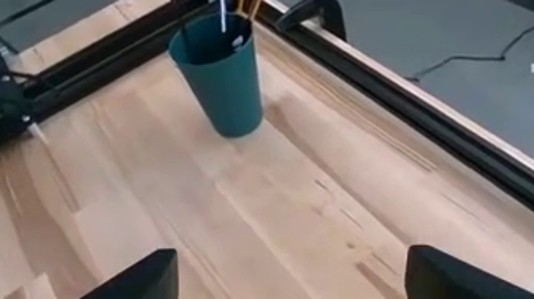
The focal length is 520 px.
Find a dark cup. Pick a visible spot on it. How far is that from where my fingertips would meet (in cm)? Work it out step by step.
Where the fingertips would meet: at (302, 263), depth ≈ 10.9 cm
Dark cup: at (227, 73), depth ≈ 46.7 cm
Ahead = object depth - fingertip depth = 46.7 - 10.9 = 35.8 cm
Right of the fingertips ≈ -3.3 cm
Down from the fingertips ≈ -11.2 cm
Distance = sqrt(ahead^2 + right^2 + down^2) = sqrt(35.8^2 + (-3.3)^2 + (-11.2)^2) = 37.7 cm
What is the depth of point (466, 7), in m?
1.987
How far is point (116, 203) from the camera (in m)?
0.520
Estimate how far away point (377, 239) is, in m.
0.428
